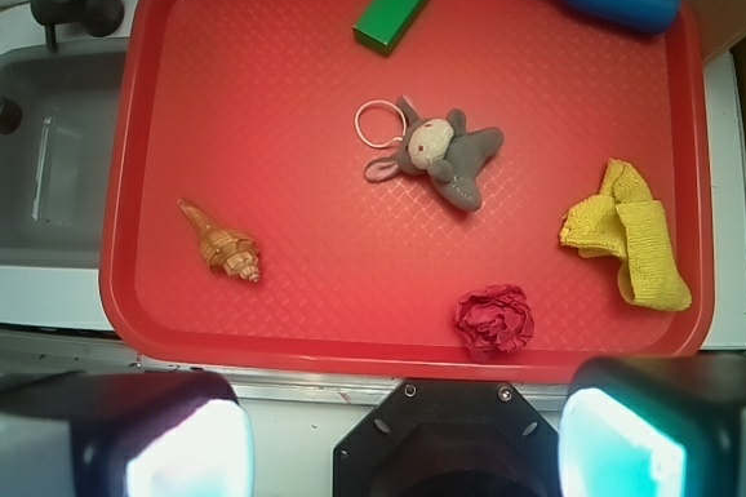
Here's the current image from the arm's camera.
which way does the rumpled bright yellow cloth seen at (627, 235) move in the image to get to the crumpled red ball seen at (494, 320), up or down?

down

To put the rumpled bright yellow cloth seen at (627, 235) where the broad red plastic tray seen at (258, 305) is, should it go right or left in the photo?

left

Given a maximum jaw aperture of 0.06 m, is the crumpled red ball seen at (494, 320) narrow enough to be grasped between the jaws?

yes

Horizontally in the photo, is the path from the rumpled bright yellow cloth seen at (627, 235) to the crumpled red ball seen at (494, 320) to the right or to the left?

left

